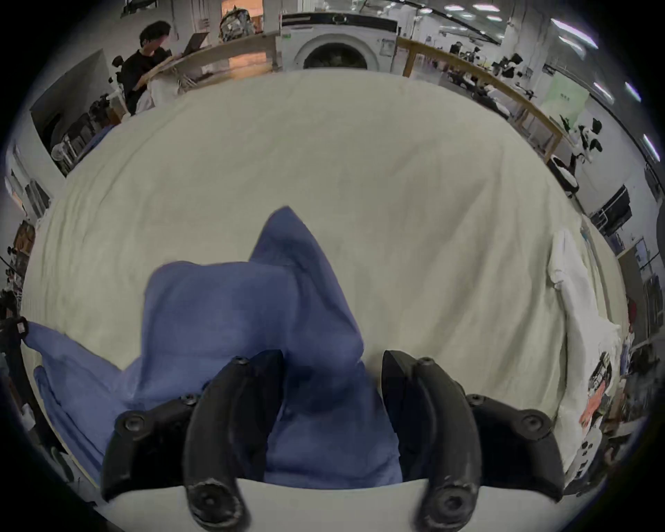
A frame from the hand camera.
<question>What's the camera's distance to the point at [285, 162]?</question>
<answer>The point at [285, 162] sits about 176 mm away.</answer>
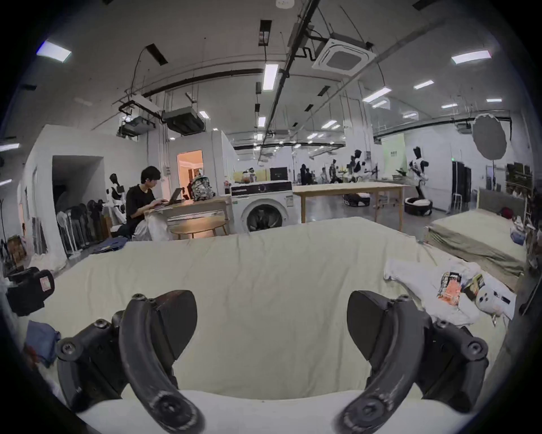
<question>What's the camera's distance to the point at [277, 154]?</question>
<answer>The point at [277, 154] sits about 7747 mm away.</answer>
